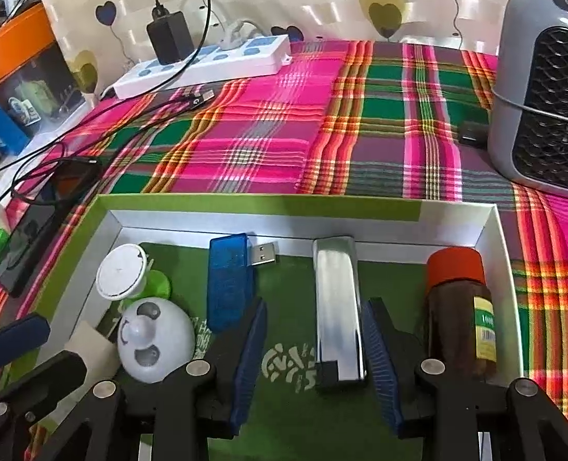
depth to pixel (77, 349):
14 cm.
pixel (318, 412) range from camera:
12 cm.
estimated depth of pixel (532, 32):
10 cm.
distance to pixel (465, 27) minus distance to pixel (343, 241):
13 cm.
